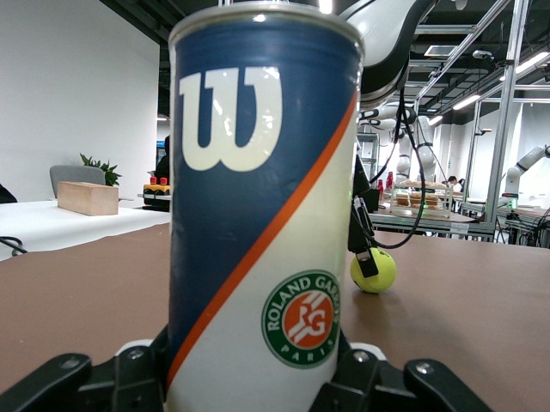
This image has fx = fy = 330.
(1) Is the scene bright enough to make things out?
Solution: Yes, the room is well lit and the main objects are easy to make out.
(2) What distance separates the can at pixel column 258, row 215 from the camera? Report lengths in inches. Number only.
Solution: 3.8
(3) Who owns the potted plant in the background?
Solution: Can't tell who owns the plant from a photo.
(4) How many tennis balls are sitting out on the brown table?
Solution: There's one tennis ball on the brown table.
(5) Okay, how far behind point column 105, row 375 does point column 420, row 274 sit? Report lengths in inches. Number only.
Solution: 20.3
